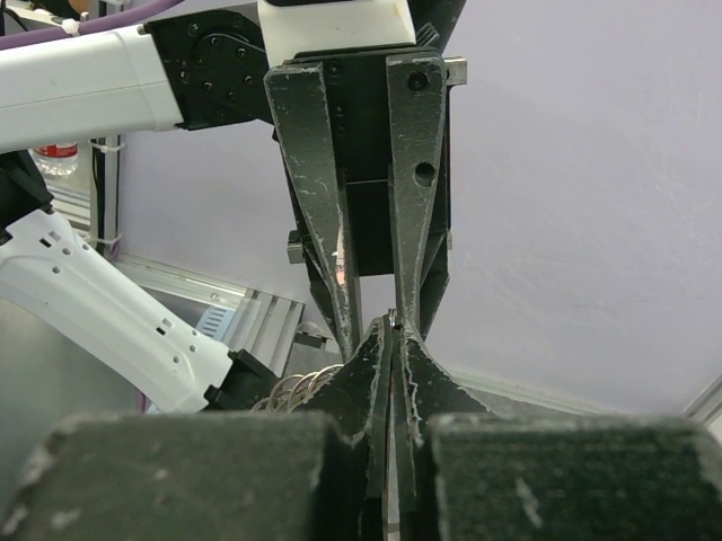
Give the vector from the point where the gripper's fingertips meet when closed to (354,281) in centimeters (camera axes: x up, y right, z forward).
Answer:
(1.3, -1.2, 3.4)

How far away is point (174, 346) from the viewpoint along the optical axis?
1.343 ft

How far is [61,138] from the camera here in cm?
30.4

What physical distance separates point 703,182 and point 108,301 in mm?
695

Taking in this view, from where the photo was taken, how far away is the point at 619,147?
0.594 m

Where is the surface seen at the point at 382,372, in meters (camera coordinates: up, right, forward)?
(-0.021, 0.005, 0.099)

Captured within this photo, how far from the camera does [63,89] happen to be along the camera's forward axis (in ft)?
0.936

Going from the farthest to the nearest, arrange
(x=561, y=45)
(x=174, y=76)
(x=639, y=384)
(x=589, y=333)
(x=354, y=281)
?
(x=639, y=384) → (x=589, y=333) → (x=561, y=45) → (x=174, y=76) → (x=354, y=281)

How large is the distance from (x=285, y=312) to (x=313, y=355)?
86mm

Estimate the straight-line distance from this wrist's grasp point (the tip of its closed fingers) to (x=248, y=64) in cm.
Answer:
17.5

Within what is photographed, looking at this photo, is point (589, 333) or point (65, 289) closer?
point (65, 289)

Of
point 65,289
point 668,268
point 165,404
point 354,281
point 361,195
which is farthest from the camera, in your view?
point 668,268

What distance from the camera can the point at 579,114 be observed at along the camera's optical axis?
57.8 centimetres

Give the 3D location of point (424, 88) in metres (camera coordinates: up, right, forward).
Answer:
(0.066, 0.023, 0.174)

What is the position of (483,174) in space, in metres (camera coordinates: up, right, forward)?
(0.127, 0.162, 0.632)

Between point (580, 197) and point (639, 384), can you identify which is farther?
point (639, 384)

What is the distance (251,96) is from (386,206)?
109 millimetres

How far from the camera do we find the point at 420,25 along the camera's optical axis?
0.236m

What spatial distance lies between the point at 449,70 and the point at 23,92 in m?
0.249

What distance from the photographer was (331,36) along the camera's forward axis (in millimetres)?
182

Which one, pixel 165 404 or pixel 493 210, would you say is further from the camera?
pixel 493 210

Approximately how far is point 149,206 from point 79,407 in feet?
0.948

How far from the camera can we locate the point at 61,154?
85.5 centimetres

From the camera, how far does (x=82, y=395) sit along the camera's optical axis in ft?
1.797

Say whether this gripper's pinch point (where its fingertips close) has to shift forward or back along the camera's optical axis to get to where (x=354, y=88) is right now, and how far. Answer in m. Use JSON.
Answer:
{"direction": "forward", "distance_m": 0.034}

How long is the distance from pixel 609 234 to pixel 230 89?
1.901 feet

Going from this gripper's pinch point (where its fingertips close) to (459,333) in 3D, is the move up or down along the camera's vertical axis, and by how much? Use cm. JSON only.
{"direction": "down", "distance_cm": 8.4}
